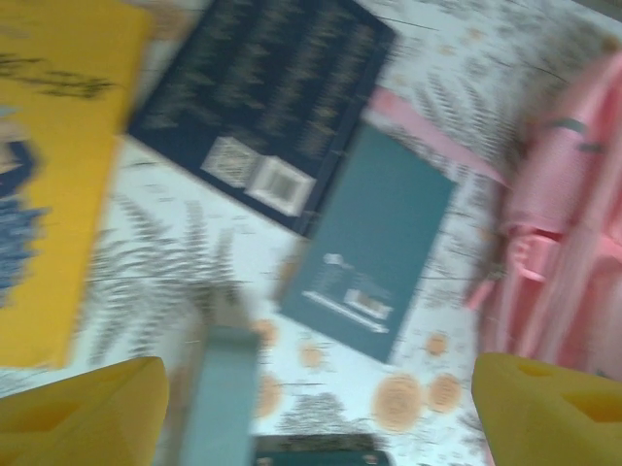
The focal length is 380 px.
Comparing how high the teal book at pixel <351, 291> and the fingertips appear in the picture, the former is higher.
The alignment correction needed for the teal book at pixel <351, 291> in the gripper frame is 0.023 m right and 0.076 m down.
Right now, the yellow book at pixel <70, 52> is 0.225 m from the gripper tips.
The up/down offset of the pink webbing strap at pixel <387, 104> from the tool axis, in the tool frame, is 0.034 m up.
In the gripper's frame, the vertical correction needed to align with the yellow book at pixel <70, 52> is 0.071 m up.
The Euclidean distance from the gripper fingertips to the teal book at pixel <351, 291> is 0.165 m.
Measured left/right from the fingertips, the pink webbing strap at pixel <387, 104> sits 0.055 m right.
